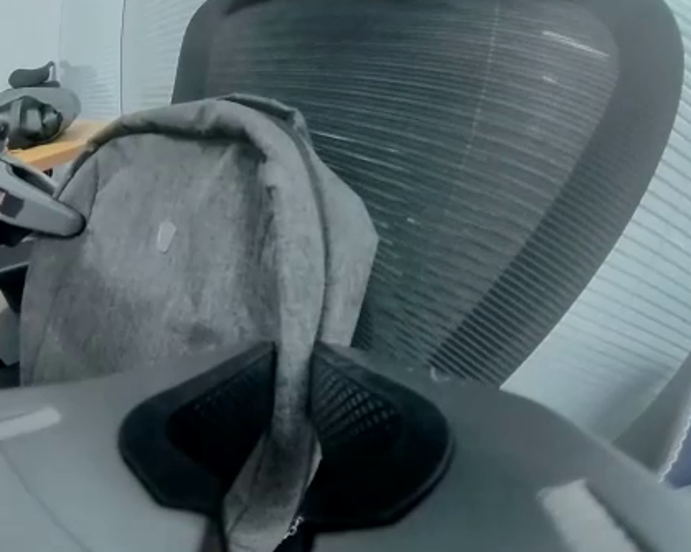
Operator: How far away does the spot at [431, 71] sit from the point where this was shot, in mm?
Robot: 155 mm
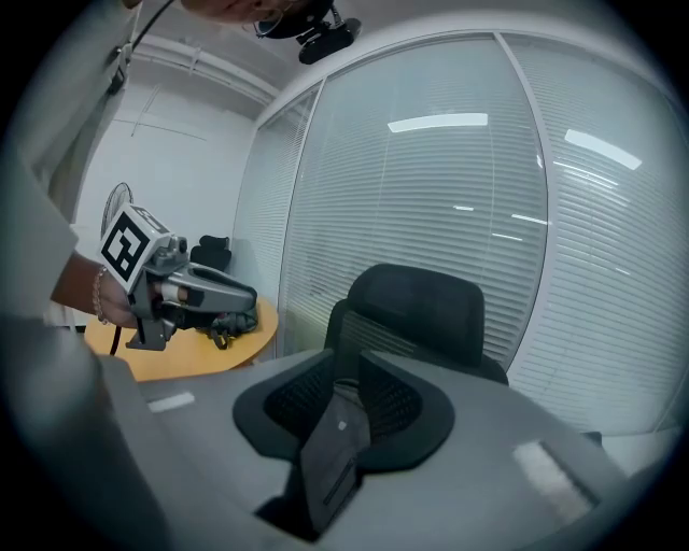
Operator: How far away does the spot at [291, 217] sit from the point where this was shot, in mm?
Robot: 865 mm
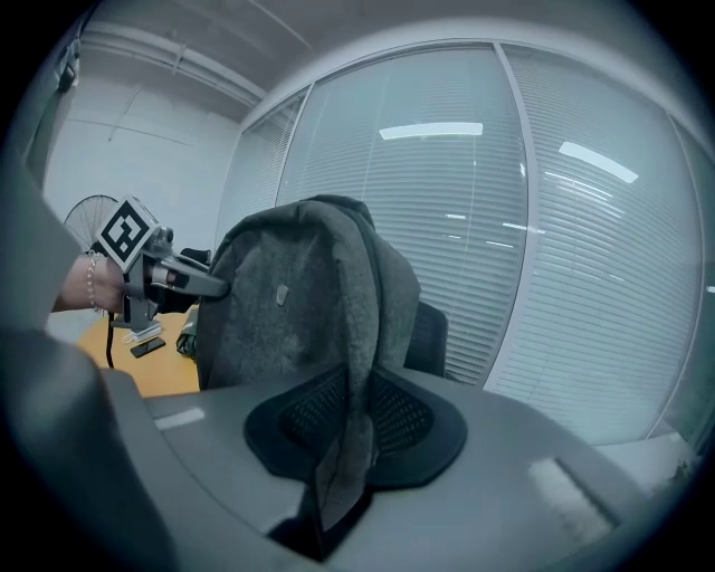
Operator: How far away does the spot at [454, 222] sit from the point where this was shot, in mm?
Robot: 432 mm
